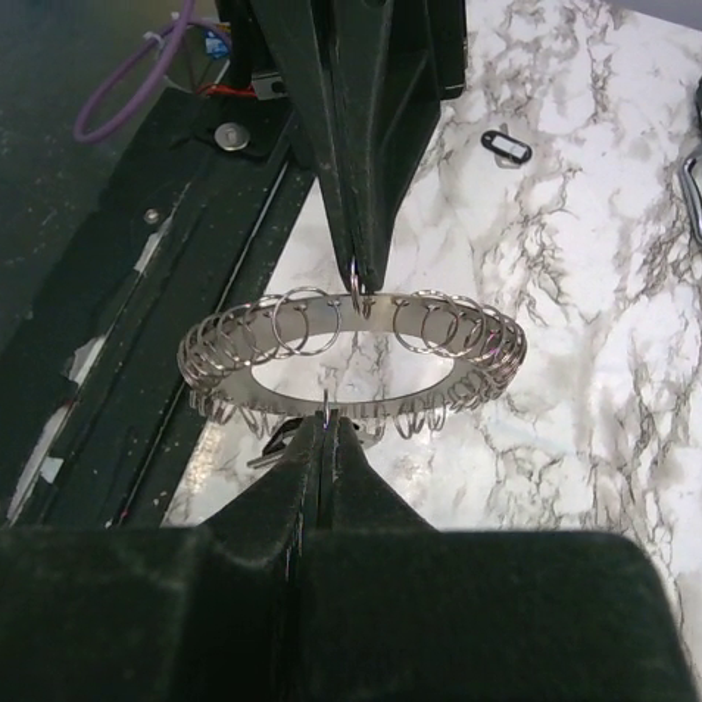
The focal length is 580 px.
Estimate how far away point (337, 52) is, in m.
0.156
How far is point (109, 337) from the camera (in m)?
0.418
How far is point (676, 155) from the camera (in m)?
0.543
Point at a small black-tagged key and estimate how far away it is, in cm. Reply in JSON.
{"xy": [504, 146], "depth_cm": 52.4}
